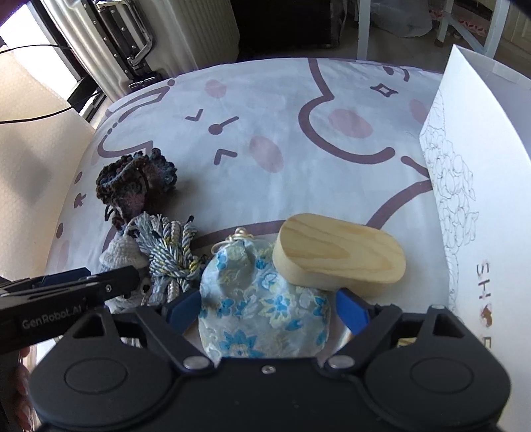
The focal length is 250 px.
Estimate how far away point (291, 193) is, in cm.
21.0
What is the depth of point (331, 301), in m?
0.162
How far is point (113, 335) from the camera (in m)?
0.061
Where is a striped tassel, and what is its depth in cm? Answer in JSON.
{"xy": [169, 246], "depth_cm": 17.1}
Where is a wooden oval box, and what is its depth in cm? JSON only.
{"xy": [339, 256], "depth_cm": 14.7}
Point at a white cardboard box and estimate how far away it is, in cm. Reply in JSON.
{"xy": [481, 199], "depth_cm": 11.3}
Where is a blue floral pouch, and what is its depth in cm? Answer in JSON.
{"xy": [262, 299], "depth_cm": 15.5}
